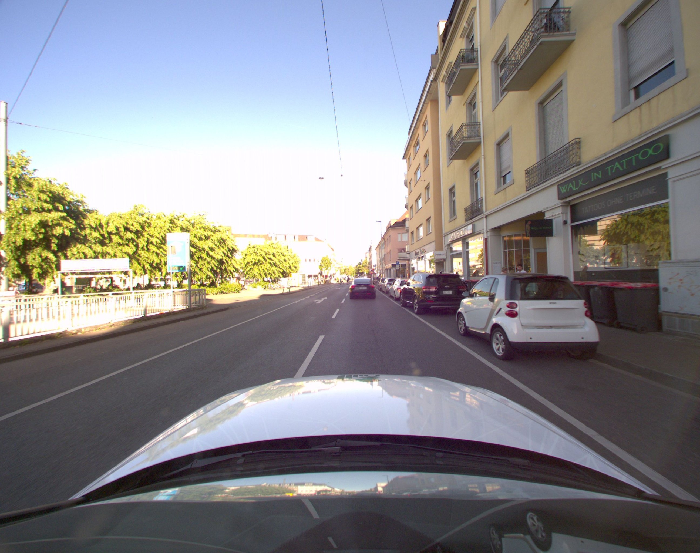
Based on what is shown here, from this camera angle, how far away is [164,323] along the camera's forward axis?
1016 centimetres

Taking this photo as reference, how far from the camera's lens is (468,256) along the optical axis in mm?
16925

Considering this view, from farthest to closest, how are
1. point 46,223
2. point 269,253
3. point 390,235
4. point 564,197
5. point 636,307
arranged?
1. point 390,235
2. point 269,253
3. point 46,223
4. point 564,197
5. point 636,307

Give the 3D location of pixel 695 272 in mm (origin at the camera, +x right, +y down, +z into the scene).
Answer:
(6491, -38, 4998)

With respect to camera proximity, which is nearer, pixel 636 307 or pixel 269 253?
pixel 636 307

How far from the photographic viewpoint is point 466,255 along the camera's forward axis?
1660 centimetres

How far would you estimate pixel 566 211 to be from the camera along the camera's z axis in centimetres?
865

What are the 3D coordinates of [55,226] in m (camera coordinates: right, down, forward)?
(-16.34, -2.63, 14.28)

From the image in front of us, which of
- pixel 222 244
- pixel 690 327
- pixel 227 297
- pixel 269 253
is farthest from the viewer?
pixel 269 253

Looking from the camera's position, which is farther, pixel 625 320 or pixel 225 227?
pixel 225 227

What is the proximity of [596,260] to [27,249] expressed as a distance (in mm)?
26076

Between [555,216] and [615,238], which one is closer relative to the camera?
[555,216]

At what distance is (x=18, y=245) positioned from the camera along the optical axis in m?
13.7

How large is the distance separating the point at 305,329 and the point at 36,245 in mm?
17381

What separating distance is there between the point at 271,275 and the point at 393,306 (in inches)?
1034

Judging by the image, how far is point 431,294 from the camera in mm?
9870

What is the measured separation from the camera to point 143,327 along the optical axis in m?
9.13

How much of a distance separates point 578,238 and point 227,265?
2860cm

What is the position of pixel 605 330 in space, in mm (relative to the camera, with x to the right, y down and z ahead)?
(5804, 1262, 6058)

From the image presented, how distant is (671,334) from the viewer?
541cm

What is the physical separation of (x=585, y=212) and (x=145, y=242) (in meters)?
26.0

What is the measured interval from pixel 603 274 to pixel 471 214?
7848mm

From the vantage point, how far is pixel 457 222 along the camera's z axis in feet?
58.3
